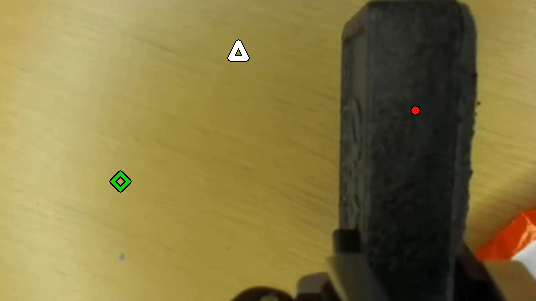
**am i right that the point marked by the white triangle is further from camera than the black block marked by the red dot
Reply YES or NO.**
YES

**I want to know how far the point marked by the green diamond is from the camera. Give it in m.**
The depth is 0.347 m.

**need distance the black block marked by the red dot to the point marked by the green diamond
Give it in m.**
approx 0.255 m

